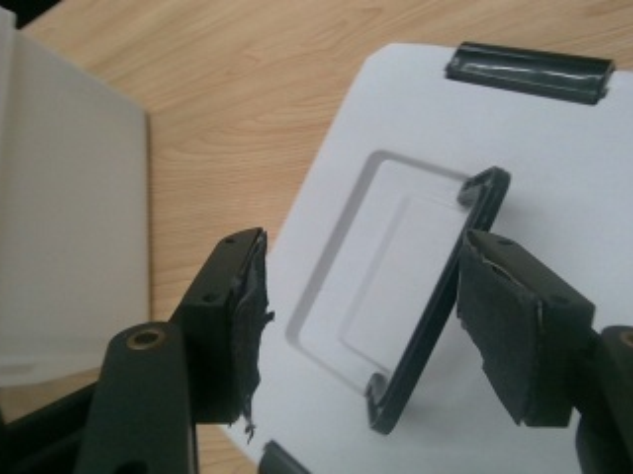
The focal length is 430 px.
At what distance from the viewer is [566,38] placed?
0.688 feet

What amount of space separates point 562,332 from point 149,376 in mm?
65

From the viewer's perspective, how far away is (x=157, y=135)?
1.199 ft

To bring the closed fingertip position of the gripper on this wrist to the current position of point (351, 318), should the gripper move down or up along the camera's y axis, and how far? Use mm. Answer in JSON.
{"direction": "down", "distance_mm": 34}

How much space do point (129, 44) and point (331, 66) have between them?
0.813 feet

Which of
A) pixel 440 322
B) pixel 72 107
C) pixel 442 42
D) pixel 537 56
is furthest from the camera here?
pixel 72 107

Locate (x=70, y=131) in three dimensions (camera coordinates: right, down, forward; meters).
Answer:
(-0.168, -0.072, 0.296)

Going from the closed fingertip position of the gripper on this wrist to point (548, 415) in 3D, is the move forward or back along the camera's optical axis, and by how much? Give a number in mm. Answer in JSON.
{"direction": "back", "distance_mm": 40}

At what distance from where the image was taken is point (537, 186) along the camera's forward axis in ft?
0.58

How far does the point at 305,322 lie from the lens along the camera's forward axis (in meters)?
0.22

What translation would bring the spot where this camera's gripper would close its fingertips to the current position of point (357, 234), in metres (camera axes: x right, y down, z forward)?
(0.010, -0.008, 0.108)

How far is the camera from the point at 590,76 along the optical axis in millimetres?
172

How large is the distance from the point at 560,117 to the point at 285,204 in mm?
161

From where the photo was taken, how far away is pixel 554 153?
0.17 meters

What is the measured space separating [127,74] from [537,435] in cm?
43.1

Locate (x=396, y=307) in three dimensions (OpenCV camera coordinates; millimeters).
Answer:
(37, 32, 197)

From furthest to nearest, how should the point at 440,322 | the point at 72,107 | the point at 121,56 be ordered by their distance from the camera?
the point at 121,56 → the point at 72,107 → the point at 440,322

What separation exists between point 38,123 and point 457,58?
0.26m

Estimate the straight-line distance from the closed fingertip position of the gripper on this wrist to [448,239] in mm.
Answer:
91

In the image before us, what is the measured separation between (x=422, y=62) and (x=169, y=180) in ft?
0.71

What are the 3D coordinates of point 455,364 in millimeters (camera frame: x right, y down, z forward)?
(58, 53, 177)

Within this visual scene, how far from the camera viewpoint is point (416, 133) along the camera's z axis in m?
0.21

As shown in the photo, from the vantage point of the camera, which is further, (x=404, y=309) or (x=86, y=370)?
(x=86, y=370)

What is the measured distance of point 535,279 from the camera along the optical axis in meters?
0.08

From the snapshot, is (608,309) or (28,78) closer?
(608,309)

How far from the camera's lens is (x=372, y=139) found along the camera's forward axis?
0.730 feet
